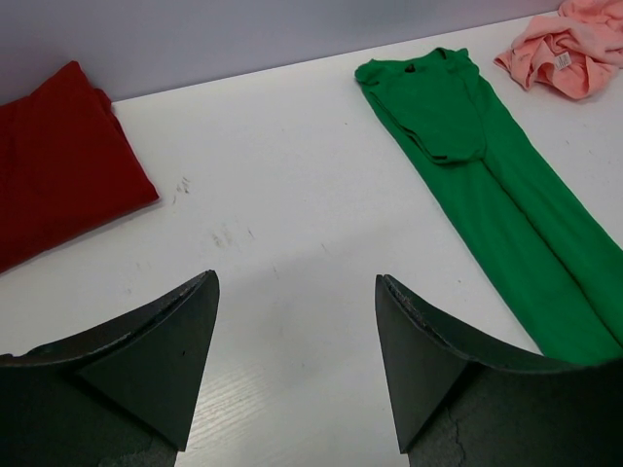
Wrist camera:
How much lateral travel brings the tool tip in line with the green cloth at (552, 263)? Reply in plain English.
Compared with the fingertips, the green cloth at (552, 263) sits off to the side by 29.5cm right.
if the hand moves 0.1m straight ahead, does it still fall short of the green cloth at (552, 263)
yes
